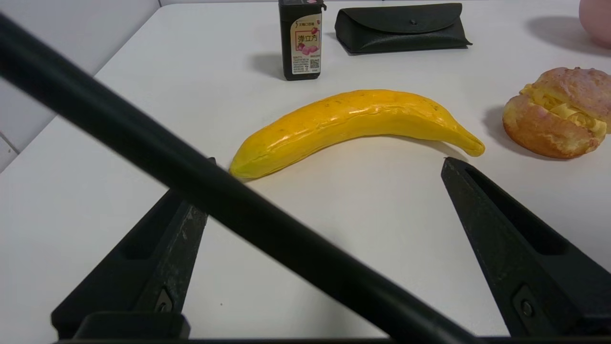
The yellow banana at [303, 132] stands 3.7 cm high.
